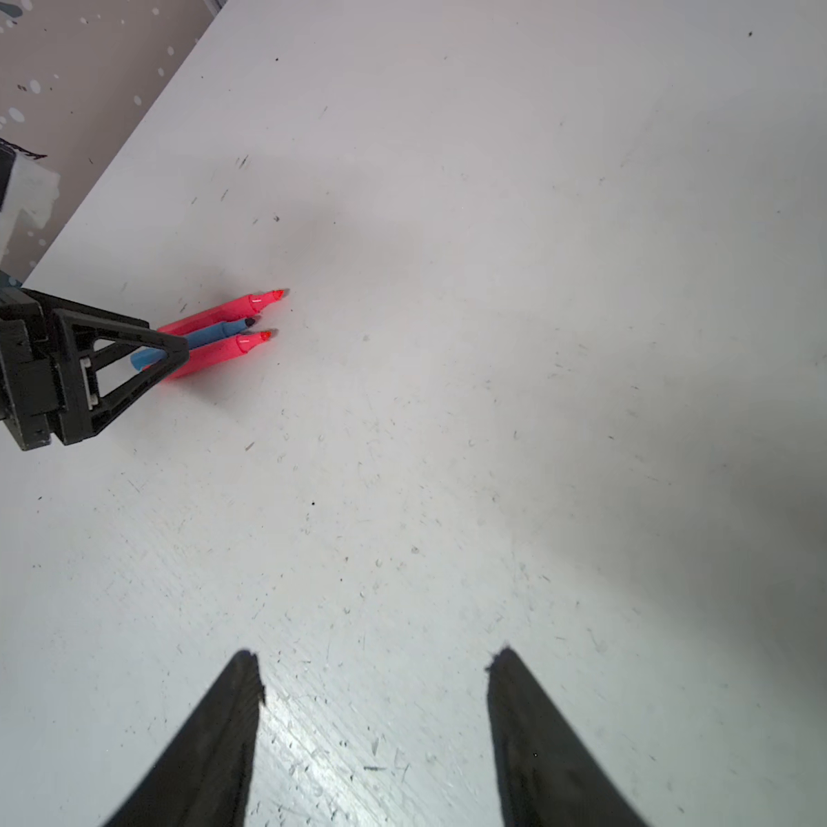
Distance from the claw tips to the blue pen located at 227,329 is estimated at 30.6 cm.
